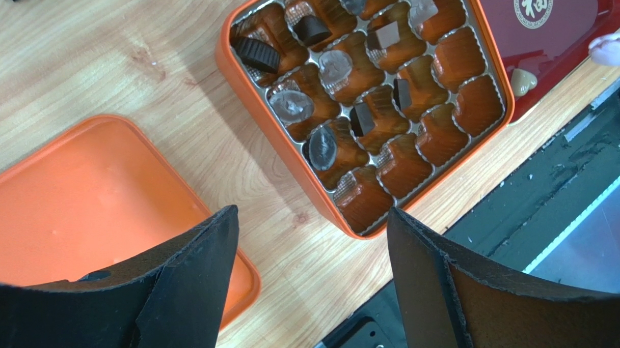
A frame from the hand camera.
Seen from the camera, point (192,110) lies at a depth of 24.7 centimetres.
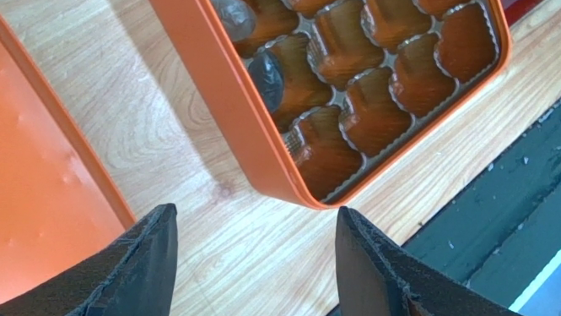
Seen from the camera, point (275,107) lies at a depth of 30.8 centimetres.
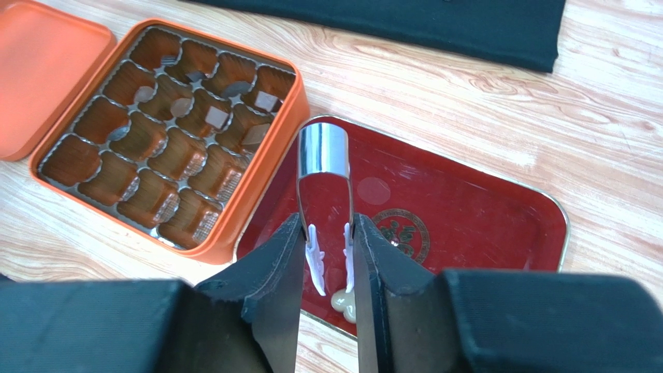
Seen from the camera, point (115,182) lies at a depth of 29.7 centimetres.
